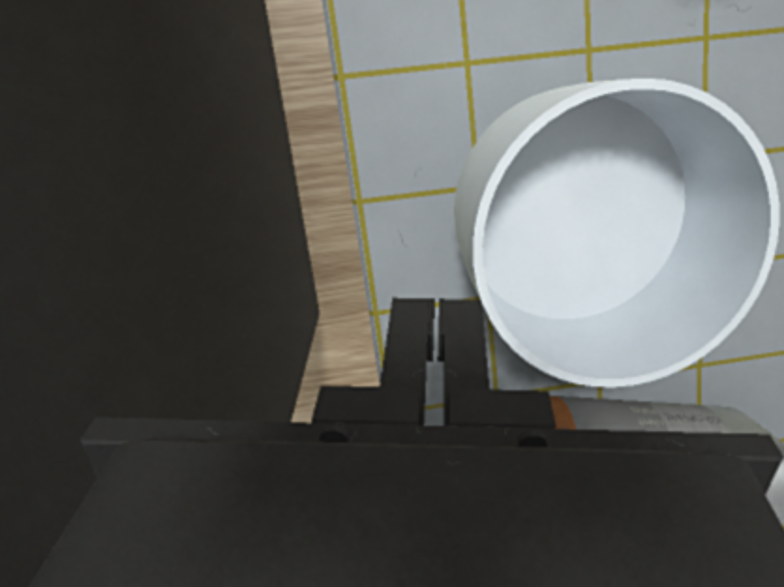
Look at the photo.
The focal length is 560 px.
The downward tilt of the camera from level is 70°.
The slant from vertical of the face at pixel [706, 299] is 0°.
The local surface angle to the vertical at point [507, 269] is 90°.
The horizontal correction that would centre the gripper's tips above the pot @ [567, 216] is 81 millimetres.
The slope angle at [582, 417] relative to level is 78°.
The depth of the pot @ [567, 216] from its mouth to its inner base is 61 millimetres.
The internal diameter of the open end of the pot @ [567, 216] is 114 millimetres.
